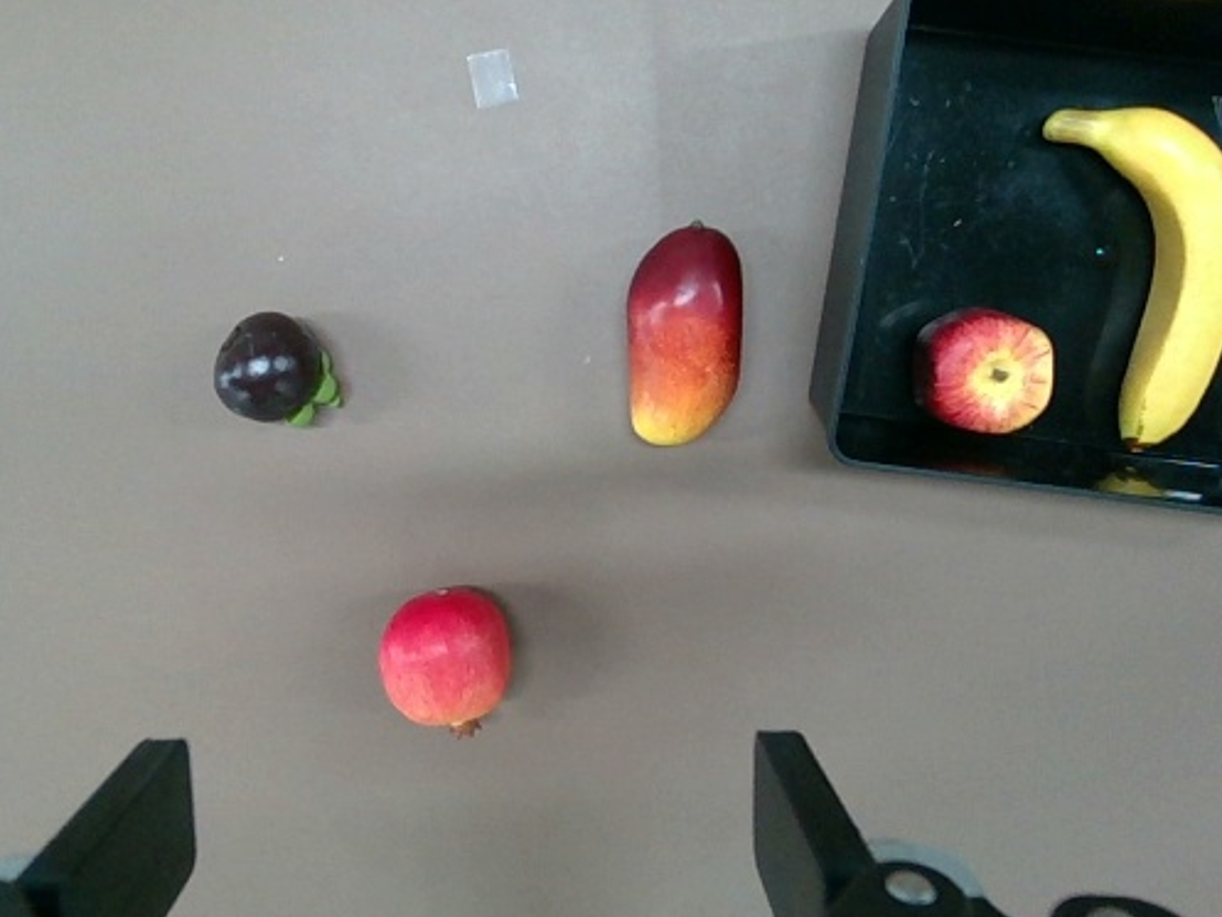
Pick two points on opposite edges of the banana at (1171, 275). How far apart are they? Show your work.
Real size ≈ 16.1 cm
Edges: (1128, 108), (1202, 394)
Apparent size = √((1202 − 1128)² + (394 − 108)²) = 295 px
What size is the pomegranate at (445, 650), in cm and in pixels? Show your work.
Real size ≈ 7.6 cm
Edges: (445, 588), (445, 724)
Apparent size = 724 − 588 = 136 px
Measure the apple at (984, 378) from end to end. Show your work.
Real size ≈ 6.5 cm
Edges: (984, 308), (984, 431)
Apparent size = 431 − 308 = 123 px
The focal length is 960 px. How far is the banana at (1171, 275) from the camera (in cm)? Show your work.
Depth = focal length × real size ÷ apparent size = 960 × 16.1 ÷ 295 = 52.4 cm
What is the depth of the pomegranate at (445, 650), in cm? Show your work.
Depth = focal length × real size ÷ apparent size = 960 × 7.6 ÷ 136 = 53.6 cm
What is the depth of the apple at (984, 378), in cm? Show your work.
Depth = focal length × real size ÷ apparent size = 960 × 6.5 ÷ 123 = 50.7 cm
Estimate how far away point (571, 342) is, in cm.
56.5
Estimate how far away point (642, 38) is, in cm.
53.6
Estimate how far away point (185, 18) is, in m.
0.550
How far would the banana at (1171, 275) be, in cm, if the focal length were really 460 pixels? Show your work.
Depth = focal length × real size ÷ apparent size = 460 × 16.1 ÷ 295 = 25.1 cm
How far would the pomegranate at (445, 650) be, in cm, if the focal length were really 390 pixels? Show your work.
Depth = focal length × real size ÷ apparent size = 390 × 7.6 ÷ 136 = 21.8 cm
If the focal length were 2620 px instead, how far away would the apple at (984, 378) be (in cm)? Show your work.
Depth = focal length × real size ÷ apparent size = 2620 × 6.5 ÷ 123 = 138.5 cm
